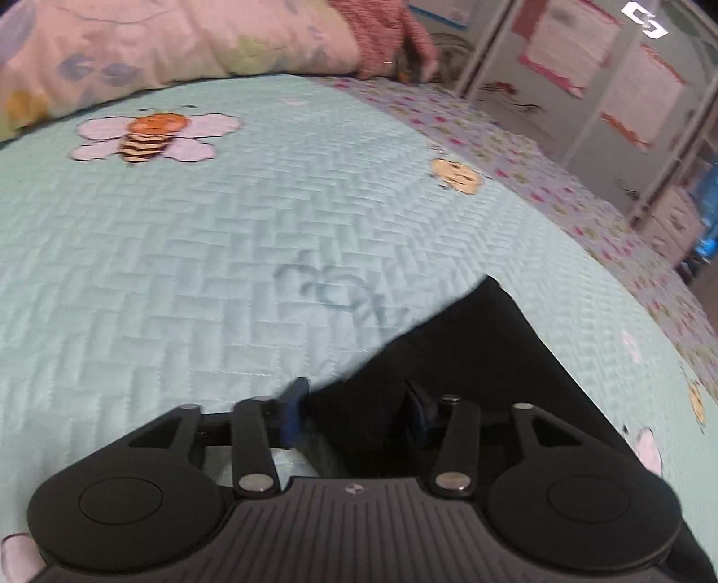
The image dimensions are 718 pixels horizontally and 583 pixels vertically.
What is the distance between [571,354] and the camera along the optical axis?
28.5 cm

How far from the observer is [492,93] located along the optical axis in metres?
1.587

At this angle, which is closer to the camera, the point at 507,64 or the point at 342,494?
the point at 342,494

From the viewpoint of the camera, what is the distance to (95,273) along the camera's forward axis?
6.78 inches

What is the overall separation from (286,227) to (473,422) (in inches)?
8.57

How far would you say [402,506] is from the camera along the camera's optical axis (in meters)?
0.058

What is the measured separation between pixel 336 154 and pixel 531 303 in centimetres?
28.5

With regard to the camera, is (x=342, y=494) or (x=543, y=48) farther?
(x=543, y=48)

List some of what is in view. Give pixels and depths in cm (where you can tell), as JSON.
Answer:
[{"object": "black garment", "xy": [471, 350]}, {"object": "quilt", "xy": [179, 268], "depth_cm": 20.0}]

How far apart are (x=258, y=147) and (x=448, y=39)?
1974mm

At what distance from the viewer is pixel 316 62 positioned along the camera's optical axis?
562 mm

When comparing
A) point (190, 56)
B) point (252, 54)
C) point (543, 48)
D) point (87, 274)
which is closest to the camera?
point (87, 274)

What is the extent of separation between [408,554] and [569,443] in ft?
0.193

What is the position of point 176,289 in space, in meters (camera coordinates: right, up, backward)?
(-0.112, 0.010, -0.190)

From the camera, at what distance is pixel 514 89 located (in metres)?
1.500

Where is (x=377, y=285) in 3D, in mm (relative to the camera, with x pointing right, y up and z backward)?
(18, 14, -252)

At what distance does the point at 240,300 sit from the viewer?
0.202 m

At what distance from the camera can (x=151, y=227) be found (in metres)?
0.213
